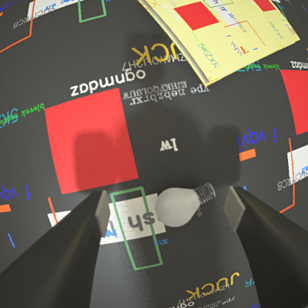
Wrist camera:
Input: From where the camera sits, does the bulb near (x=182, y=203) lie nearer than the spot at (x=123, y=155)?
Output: Yes
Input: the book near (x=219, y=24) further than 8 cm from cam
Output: Yes
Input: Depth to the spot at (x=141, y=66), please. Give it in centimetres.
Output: I'd estimate 13.9 cm.
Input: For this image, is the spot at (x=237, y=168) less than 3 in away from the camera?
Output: No
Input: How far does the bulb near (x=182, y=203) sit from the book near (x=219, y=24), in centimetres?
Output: It comes to 16.4 cm.
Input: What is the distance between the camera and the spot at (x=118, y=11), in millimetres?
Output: Roughly 135 mm.
